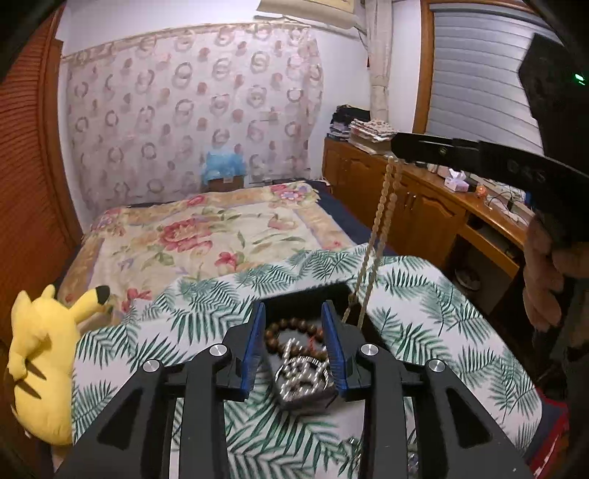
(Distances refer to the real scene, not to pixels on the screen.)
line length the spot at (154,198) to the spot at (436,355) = 215 centimeters
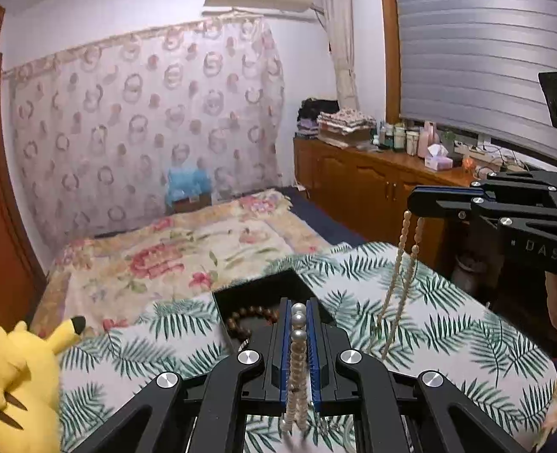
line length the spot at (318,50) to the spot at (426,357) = 251 centimeters
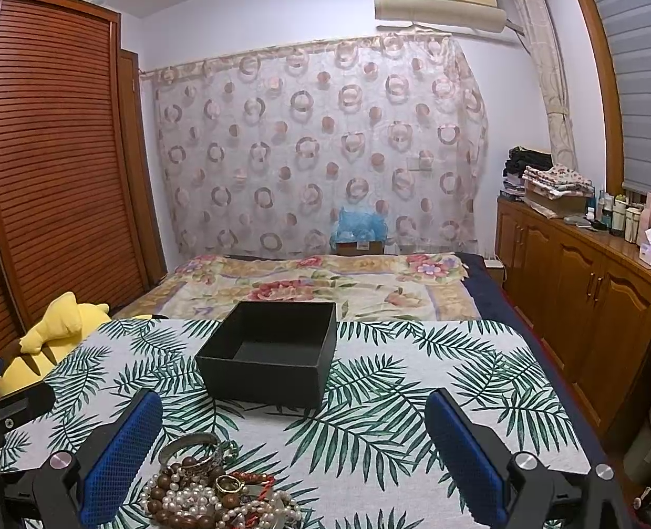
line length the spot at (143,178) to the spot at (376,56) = 186 centimeters
